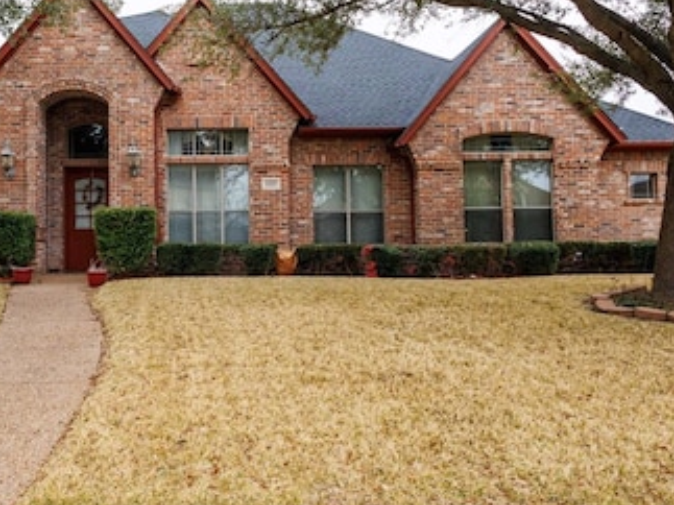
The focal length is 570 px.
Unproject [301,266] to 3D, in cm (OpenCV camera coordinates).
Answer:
(-86, 29, 1269)

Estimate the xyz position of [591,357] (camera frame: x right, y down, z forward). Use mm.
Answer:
(2356, 1007, 6230)

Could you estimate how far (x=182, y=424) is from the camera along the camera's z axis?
381 centimetres

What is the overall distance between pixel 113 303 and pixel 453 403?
17.0 ft

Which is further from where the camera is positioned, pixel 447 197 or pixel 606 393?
pixel 447 197

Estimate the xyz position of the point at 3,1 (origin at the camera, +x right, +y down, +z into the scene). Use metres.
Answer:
(-5.53, -4.20, 8.54)

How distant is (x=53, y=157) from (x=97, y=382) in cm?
959

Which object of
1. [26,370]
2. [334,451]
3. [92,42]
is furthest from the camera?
[92,42]

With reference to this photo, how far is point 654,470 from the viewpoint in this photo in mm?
3750

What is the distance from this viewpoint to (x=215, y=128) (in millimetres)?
12796

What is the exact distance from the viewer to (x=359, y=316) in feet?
24.8

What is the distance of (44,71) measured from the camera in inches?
448

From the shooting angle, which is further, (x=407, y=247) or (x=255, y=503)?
(x=407, y=247)

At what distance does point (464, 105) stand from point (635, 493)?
11.6 m

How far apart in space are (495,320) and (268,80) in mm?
7765

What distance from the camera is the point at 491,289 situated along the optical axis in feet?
33.8

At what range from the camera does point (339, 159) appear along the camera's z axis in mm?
13986

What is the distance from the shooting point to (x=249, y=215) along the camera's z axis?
1299cm

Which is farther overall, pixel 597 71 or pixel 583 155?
pixel 583 155

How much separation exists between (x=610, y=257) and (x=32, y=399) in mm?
13148

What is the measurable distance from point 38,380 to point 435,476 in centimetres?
341

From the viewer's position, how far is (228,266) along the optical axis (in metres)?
12.5

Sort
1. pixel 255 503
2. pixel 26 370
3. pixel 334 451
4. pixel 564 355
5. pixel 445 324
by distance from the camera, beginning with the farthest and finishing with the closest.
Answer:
1. pixel 445 324
2. pixel 564 355
3. pixel 26 370
4. pixel 334 451
5. pixel 255 503
